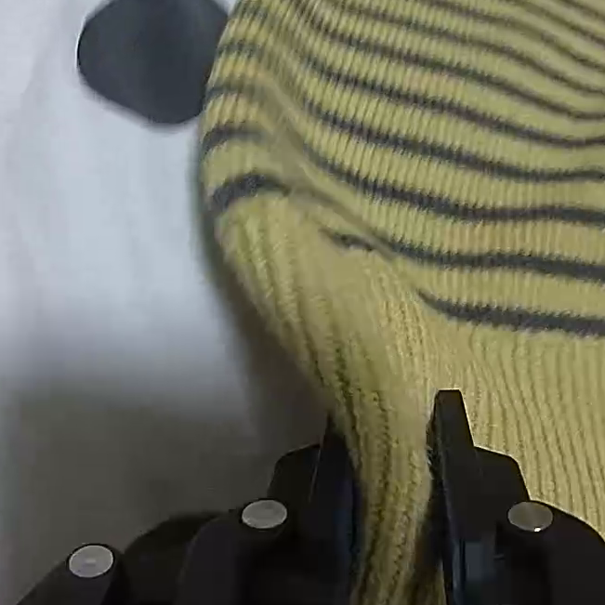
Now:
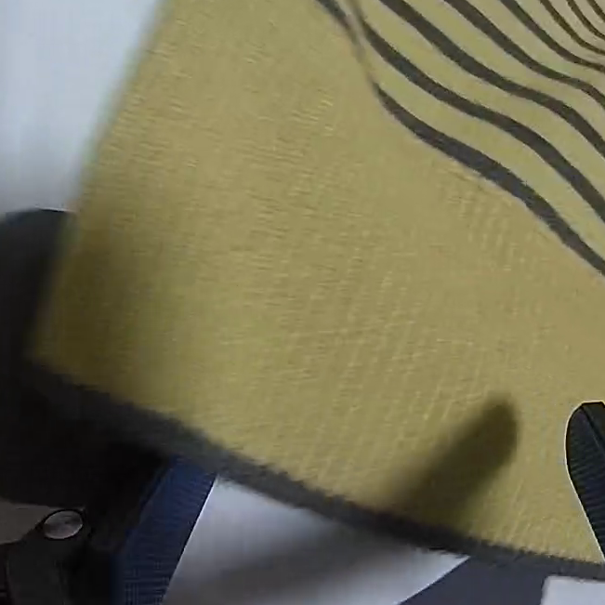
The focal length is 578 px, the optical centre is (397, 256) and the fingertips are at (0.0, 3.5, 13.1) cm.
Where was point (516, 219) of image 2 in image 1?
[561, 350]
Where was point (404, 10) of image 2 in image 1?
[397, 192]
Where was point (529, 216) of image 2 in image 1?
[573, 339]
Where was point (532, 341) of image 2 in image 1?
out of view
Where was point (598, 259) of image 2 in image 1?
out of view
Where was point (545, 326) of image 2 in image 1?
out of view
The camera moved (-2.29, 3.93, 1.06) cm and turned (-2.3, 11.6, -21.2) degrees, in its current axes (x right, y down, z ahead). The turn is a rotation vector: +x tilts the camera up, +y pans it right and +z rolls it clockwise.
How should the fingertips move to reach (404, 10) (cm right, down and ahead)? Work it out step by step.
In image 1: (397, 192)
Lens distortion: too large to triangulate
Estimated depth ≈ 13.8 cm
Right of the camera ≈ 0.2 cm
Down from the camera ≈ -6.3 cm
From the fingertips = (right, down, depth) − fingertips = (0.2, -6.3, 13.8) − (0.0, 3.5, 13.1) = (0.2, -9.8, 0.7) cm
Between the fingers? no
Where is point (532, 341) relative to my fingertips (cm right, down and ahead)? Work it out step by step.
In image 1: out of view, so can't triangulate
Estimated depth ≈ 13.9 cm
Right of the camera = (x − centre x) × depth / focal length = (532 − 397) × 13.9 / 578 = 3.2 cm
Down from the camera = (y − centre y) × depth / focal length = (341 − 256) × 13.9 / 578 = 2.0 cm
From the fingertips = (right, down, depth) − fingertips = (3.2, 2.0, 13.9) − (0.0, 3.5, 13.1) = (3.2, -1.5, 0.8) cm
Between the fingers? maybe
